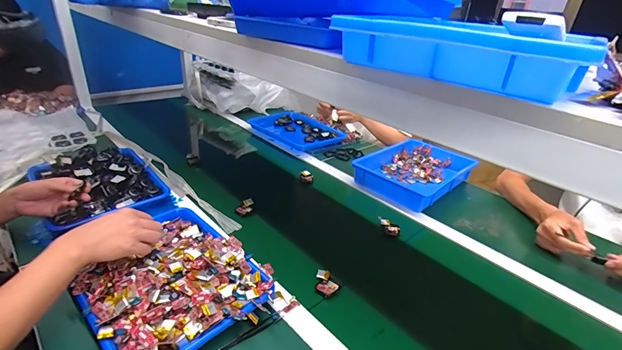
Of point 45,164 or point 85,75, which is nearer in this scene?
point 45,164

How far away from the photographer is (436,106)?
30.4 centimetres

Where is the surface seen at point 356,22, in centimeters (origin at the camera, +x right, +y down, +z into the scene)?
(4.1, -13.8, 30.1)

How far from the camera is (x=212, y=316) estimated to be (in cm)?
49.1

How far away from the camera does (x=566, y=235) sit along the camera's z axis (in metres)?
0.73

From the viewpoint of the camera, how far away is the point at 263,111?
1.42m

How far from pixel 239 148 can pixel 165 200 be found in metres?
0.67

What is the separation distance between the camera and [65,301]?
530mm

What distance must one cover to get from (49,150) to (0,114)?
1.071 ft

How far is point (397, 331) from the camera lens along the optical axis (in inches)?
20.97

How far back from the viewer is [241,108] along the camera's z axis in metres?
1.37

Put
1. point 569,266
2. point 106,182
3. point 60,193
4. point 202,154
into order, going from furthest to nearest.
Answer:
1. point 202,154
2. point 106,182
3. point 569,266
4. point 60,193

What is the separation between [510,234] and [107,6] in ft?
3.55

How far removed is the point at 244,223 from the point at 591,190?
25.19 inches

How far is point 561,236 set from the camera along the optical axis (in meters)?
0.69

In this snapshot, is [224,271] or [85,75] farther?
[85,75]

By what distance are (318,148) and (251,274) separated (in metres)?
0.60

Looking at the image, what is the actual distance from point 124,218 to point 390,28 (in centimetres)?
47.3

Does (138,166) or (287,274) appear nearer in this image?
(287,274)

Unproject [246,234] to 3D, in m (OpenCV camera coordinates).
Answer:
(-0.146, 0.134, 0.754)

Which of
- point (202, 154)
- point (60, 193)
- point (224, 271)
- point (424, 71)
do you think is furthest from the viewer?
point (202, 154)

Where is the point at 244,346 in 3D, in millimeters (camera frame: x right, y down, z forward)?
(-101, 259, 504)

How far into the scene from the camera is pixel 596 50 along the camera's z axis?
0.22 metres
